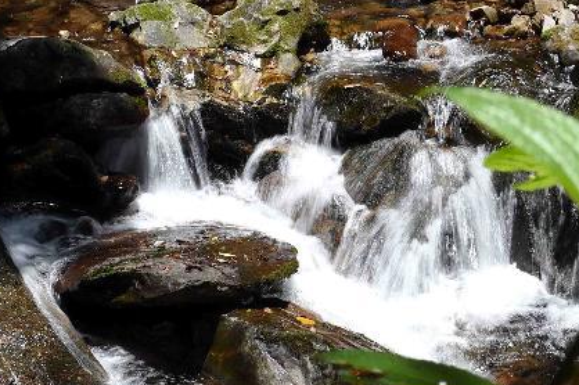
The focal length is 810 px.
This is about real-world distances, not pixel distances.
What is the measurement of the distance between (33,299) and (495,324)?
361 cm

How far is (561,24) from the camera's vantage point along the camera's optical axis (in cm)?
965

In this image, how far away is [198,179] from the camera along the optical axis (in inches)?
329

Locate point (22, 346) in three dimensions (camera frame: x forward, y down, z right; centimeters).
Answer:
(567, 107, -182)

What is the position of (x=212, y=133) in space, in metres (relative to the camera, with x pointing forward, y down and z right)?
(8.54, -0.59, -0.77)

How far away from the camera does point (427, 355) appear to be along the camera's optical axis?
6185 mm

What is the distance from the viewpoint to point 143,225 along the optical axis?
7.64 meters

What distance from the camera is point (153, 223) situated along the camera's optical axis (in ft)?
25.2

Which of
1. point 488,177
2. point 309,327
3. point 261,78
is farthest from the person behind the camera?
point 261,78

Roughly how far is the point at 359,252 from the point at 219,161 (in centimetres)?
194

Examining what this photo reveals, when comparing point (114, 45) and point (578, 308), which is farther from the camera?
point (114, 45)

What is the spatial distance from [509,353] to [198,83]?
15.2ft

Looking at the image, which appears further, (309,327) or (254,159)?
(254,159)

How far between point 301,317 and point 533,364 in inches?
70.9

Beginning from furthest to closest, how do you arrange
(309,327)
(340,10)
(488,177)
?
(340,10)
(488,177)
(309,327)

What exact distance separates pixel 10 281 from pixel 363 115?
380 cm

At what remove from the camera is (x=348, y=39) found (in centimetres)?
1007

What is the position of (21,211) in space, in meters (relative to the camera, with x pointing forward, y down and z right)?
(7.40, 0.18, -2.34)

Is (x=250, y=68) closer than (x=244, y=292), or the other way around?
(x=244, y=292)

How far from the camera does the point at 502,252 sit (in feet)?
24.4

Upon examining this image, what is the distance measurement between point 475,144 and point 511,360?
2.78 m

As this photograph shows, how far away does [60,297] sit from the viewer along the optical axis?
21.2 ft

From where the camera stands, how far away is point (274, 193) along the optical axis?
8207 mm
